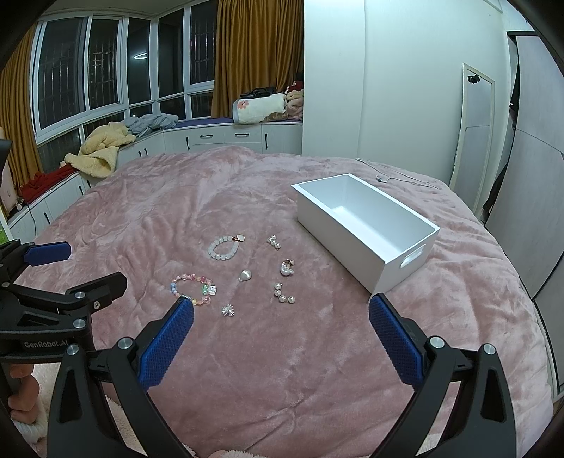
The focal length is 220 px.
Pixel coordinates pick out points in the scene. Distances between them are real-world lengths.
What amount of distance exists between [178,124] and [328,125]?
65.09 inches

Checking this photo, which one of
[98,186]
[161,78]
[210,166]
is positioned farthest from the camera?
[161,78]

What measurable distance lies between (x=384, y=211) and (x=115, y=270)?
60.5cm

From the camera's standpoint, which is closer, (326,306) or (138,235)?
(326,306)

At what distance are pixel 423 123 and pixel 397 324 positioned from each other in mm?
1658

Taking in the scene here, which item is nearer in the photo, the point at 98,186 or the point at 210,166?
the point at 210,166

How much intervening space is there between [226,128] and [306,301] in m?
1.809

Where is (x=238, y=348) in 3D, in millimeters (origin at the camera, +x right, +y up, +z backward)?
(-63, -165, -280)

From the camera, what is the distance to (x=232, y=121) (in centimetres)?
178.4

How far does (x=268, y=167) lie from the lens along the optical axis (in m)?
0.786

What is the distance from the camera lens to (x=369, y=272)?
0.338m

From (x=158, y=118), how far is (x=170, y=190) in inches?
70.90

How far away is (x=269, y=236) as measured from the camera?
48.4cm

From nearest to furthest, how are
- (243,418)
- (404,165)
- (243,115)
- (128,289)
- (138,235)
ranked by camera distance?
(243,418) → (128,289) → (138,235) → (404,165) → (243,115)

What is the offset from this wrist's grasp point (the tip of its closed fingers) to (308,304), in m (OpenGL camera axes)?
(0.044, -0.082, -0.220)

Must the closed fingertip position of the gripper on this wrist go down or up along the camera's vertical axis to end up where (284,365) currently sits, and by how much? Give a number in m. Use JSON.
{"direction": "down", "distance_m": 0.149}

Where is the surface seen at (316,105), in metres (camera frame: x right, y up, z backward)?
(0.224, 0.828, -1.215)

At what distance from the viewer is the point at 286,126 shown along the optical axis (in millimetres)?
1616

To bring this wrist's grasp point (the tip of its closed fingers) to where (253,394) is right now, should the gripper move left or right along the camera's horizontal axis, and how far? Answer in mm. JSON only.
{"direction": "left", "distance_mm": 38}

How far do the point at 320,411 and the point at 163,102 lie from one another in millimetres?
3261

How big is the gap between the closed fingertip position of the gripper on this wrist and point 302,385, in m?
0.209

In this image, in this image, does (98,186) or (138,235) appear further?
(98,186)

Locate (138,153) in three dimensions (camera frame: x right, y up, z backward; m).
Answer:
(-1.297, 0.729, -1.547)

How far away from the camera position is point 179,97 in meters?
2.139

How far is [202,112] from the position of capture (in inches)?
88.03

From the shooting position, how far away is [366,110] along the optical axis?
119.5 cm

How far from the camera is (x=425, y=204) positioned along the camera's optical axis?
0.599 metres
